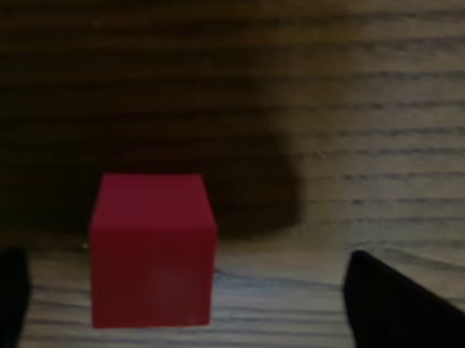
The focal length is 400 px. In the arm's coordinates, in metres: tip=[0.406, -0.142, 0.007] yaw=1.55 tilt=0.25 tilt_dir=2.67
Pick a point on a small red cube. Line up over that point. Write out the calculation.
Small red cube: pixel (154, 253)
Where the gripper would land: (182, 274)
Gap right in the image: about -0.007 m
Gap up in the image: about 0.015 m
Image right, in the arm's axes = (cos(yaw), sin(yaw)) = (cos(1.55), sin(1.55)) = (0.021, 1.000)
Image up, in the arm's axes = (-sin(yaw), cos(yaw)) = (-1.000, 0.021)
Move = gap right * image right + gap up * image up = -0.007 * (0.021, 1.000) + 0.015 * (-1.000, 0.021) = (-0.015, -0.007) m
New position = tip + move = (0.406, -0.142) + (-0.015, -0.007) = (0.391, -0.149) m
Distance to move = sqrt((-0.015)^2 + (-0.007)^2) = 0.017 m
Lined up to begin with (within 0.02 m)? 0.017 < 0.02, so yes
